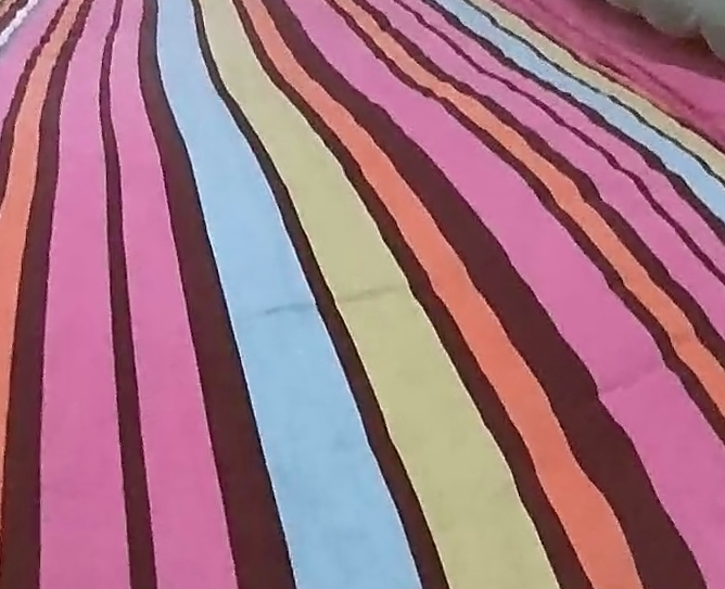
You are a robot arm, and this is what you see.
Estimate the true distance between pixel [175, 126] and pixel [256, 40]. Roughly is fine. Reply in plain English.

About 7 inches.

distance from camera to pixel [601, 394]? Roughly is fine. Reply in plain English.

Roughly 9 inches from the viewpoint.

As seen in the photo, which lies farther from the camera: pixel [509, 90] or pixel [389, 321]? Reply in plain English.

I'd go with pixel [509, 90].

